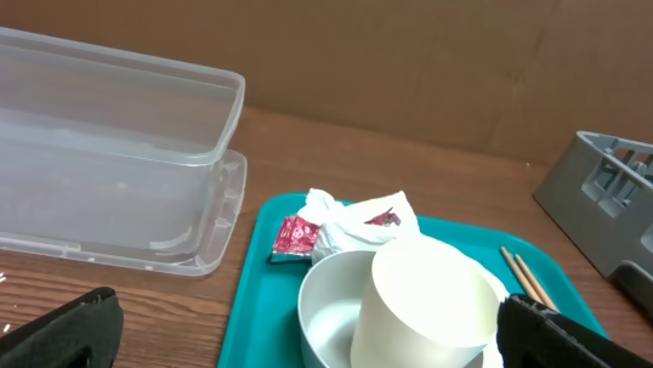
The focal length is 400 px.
Question: What left-right and up-down translation of the end effector aligns it with the teal tray at 260,358, leaving depth alone?
(1) right by 1.3 inches and down by 6.0 inches
(2) left by 1.3 inches and down by 6.0 inches
(3) left by 1.3 inches and up by 6.0 inches
(4) right by 1.3 inches and up by 6.0 inches
Answer: (2)

Question: What is the remaining forward travel for the fingers to reach the teal tray at 260,358?
(1) 8.8 inches
(2) 4.2 inches
Answer: (2)

Question: Which direction and how far sideways to align the fingertips with the white cup at 430,301?
(1) left by 2.5 inches
(2) right by 2.5 inches
Answer: (2)

Question: Please estimate the fingertips' distance from the white napkin at 347,235.
(1) 3.5 inches
(2) 5.8 inches
(3) 2.1 inches
(4) 9.6 inches
Answer: (4)

Question: how far forward must the claw go to be level with the white cup at 430,301
(1) 3.4 inches
(2) 2.2 inches
(3) 1.4 inches
Answer: (1)

